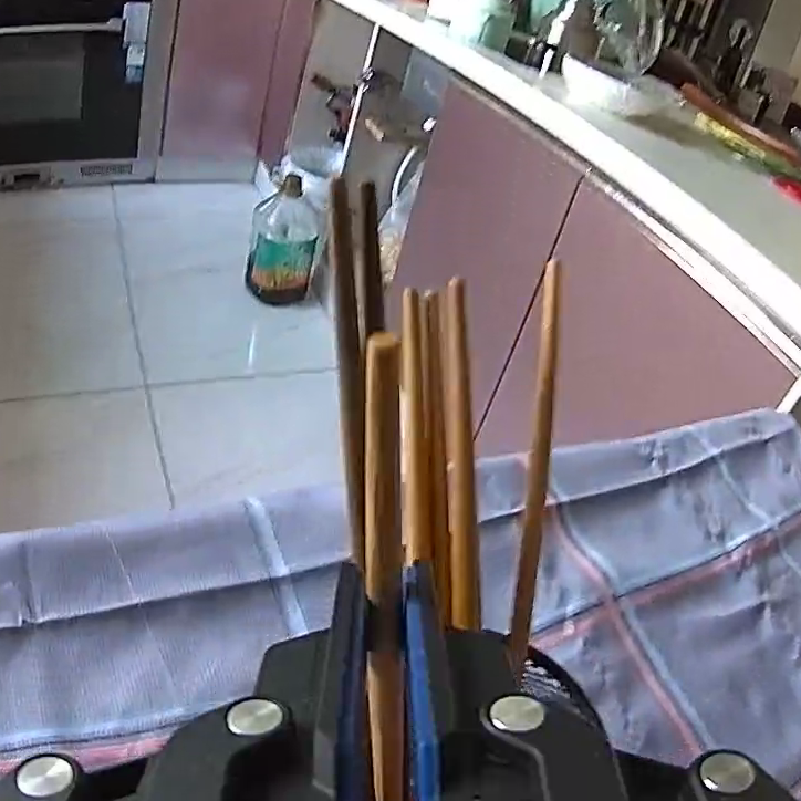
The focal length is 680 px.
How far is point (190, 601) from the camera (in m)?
0.30
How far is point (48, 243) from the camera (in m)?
1.75
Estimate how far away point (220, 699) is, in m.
0.27
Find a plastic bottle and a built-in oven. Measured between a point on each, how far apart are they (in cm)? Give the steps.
Plastic bottle: at (285, 226), depth ≈ 164.0 cm
Built-in oven: at (40, 71), depth ≈ 169.8 cm
Offset across the image ≈ 98.3 cm
Depth offset = 169.8 - 164.0 = 5.8 cm
Straight-line distance = sqrt(offset across the image^2 + depth offset^2) = sqrt(98.3^2 + 5.8^2) = 98.5 cm
